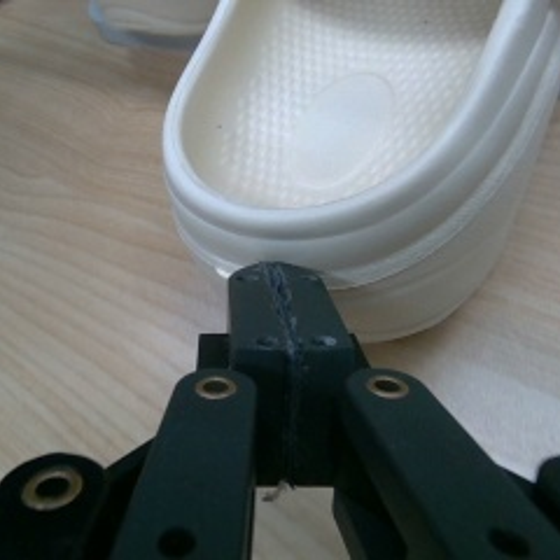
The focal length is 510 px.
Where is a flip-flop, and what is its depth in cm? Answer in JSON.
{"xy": [360, 110], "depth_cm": 13.3}
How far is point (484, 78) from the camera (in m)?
0.09
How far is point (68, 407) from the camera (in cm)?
16.7
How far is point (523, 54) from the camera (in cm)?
9.0
